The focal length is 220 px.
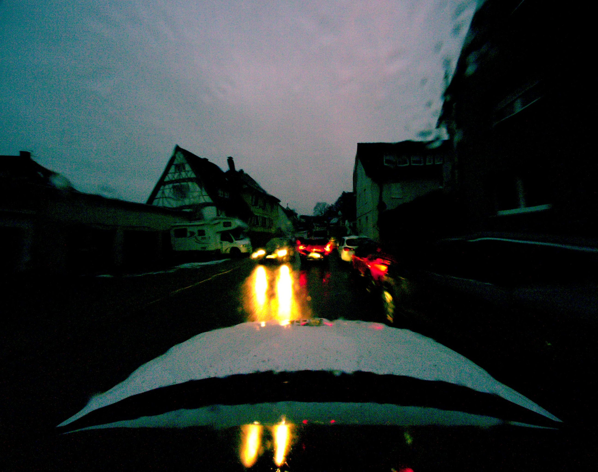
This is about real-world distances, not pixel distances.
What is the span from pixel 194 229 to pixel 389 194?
16254 millimetres

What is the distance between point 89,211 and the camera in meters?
11.7

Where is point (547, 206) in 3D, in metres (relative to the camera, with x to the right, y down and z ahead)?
(6.00, -0.69, 5.50)

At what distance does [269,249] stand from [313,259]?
302cm

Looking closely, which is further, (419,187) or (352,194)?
(352,194)

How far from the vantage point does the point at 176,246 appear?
16652 millimetres

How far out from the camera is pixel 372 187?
19881 millimetres

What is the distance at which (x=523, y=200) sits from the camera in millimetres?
6327

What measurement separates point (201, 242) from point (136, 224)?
403 cm

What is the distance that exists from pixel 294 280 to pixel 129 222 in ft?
40.8

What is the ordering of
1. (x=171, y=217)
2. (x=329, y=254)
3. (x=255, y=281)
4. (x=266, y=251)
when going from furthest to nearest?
(x=171, y=217)
(x=266, y=251)
(x=329, y=254)
(x=255, y=281)

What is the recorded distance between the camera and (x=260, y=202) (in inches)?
1278

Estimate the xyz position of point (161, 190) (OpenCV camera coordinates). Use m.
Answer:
(-14.90, -4.56, 23.55)

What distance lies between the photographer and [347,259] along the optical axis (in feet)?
35.4

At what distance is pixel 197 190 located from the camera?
22.7 m

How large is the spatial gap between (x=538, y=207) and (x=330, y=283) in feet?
19.2

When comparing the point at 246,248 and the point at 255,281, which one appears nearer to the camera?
the point at 255,281

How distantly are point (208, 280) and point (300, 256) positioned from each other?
4946 millimetres

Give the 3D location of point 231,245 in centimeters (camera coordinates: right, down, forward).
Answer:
(-516, 75, 1622)

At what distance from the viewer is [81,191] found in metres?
11.3

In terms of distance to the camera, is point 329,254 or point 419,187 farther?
point 419,187

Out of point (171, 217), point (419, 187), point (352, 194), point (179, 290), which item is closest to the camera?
point (179, 290)

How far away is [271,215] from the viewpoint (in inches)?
1453
